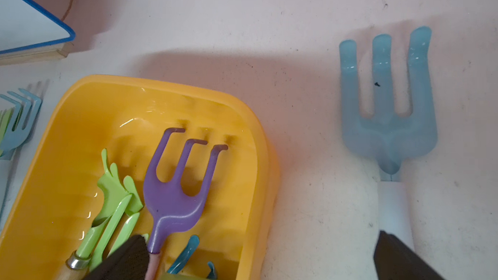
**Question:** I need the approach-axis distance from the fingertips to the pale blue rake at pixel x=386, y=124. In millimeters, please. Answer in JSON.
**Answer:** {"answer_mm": 104}

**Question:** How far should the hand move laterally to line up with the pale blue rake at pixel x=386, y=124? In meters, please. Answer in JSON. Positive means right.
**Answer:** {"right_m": 0.092}

